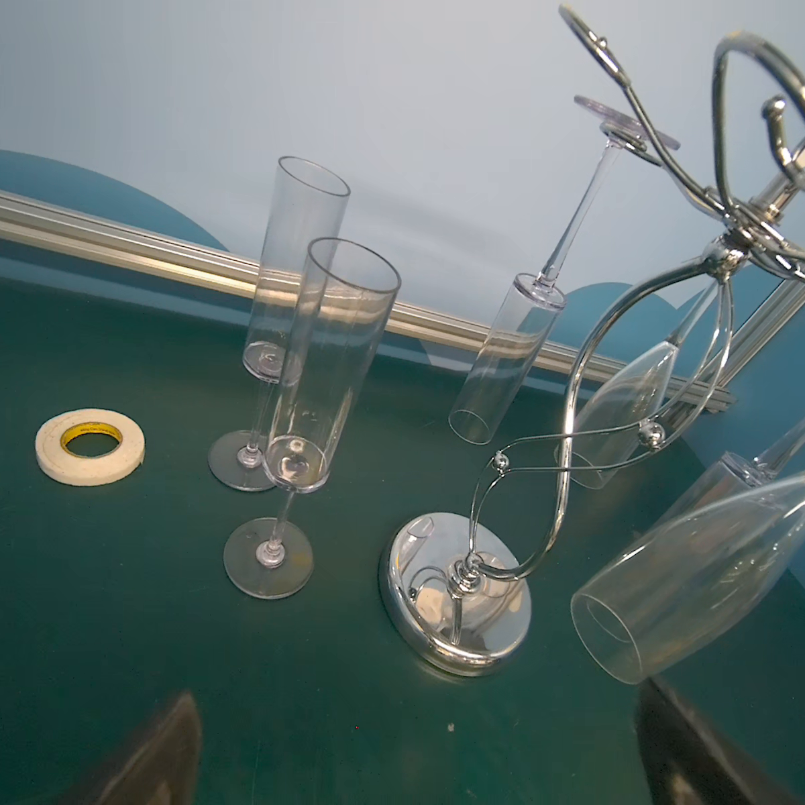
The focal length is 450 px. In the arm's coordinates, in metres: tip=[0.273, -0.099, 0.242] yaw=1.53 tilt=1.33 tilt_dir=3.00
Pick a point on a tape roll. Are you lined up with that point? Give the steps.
Tape roll: pixel (81, 471)
Spot straight below the gripper: below the image
Error right in the image ≈ -0.177 m
Error up in the image ≈ 0.213 m
Image right, in the arm's axes = (cos(yaw), sin(yaw)) = (cos(1.53), sin(1.53)) = (0.041, 0.999)
Image up, in the arm's axes = (-sin(yaw), cos(yaw)) = (-0.999, 0.041)
Move = error right × image right + error up × image up = -0.177 × (0.041, 0.999) + 0.213 × (-0.999, 0.041) = (-0.220, -0.168) m
Target = tip + move = (0.273, -0.099) + (-0.220, -0.168) = (0.053, -0.267) m
Distance to move = √((-0.220)² + (-0.168)²) = 0.277 m
Lined up (within 0.02 m)? 0.277 ≥ 0.02, so no
